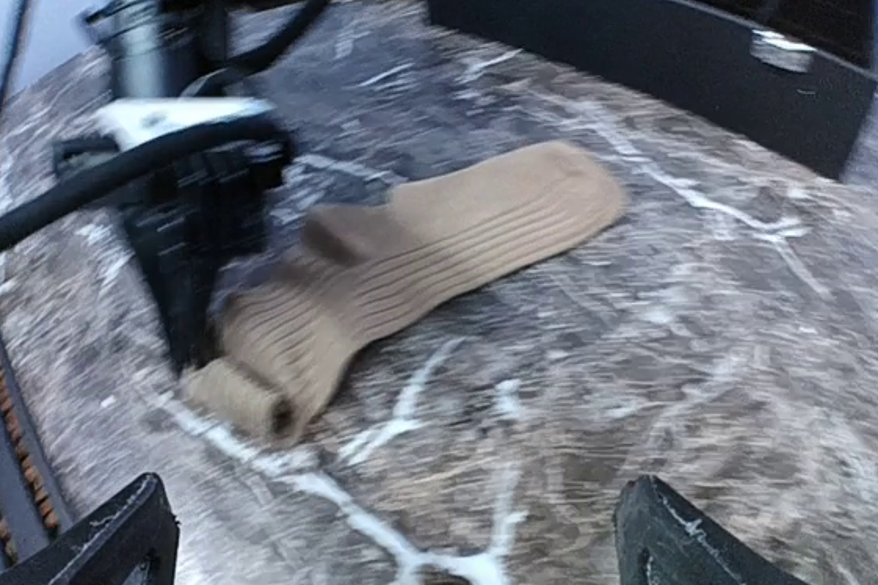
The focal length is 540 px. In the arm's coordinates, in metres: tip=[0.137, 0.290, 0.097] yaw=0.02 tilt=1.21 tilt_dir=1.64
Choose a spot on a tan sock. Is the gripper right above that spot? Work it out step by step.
Tan sock: at (369, 270)
Going straight down, the gripper lands at: (434, 577)
Offset right in the picture ≈ -0.027 m
Offset up in the picture ≈ 0.142 m
Picture right, in the arm's axes = (cos(yaw), sin(yaw)) = (cos(0.02), sin(0.02)) = (1.000, 0.020)
Picture up, in the arm's axes = (-sin(yaw), cos(yaw)) = (-0.020, 1.000)
Move = offset right * picture right + offset up * picture up = -0.027 * (1.000, 0.020) + 0.142 * (-0.020, 1.000) = (-0.030, 0.141) m
New position = tip + move = (0.137, 0.290) + (-0.030, 0.141) = (0.107, 0.431) m
Length of the move = sqrt((-0.030)^2 + 0.141^2) = 0.144 m
Lined up (within 0.02 m)? 0.144 >= 0.02, so no
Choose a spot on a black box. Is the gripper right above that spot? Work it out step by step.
Black box: at (696, 5)
Going straight down, the gripper lands at: (434, 577)
Offset right in the picture ≈ 0.176 m
Offset up in the picture ≈ 0.258 m
Picture right, in the arm's axes = (cos(yaw), sin(yaw)) = (cos(0.02), sin(0.02)) = (1.000, 0.020)
Picture up, in the arm's axes = (-sin(yaw), cos(yaw)) = (-0.020, 1.000)
Move = offset right * picture right + offset up * picture up = 0.176 * (1.000, 0.020) + 0.258 * (-0.020, 1.000) = (0.171, 0.262) m
New position = tip + move = (0.137, 0.290) + (0.171, 0.262) = (0.308, 0.552) m
Length of the move = sqrt(0.171^2 + 0.262^2) = 0.313 m
Lined up (within 0.02 m)? 0.313 >= 0.02, so no
